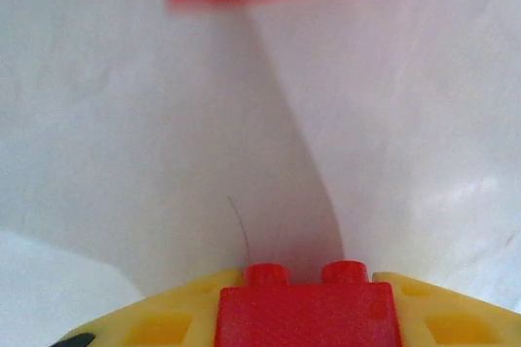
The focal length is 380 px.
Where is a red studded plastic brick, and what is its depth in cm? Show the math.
Pixel: (332, 330)
Endpoints: (217, 320), (396, 320)
Span in the image = 396 - 217 = 179 px
True span ≈ 3.1 cm
Depth = focal length · true span / span in the image = 380 · 3.1 / 179 = 6.6 cm
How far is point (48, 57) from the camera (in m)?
0.072
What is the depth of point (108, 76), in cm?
7.4
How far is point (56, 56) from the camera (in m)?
0.072
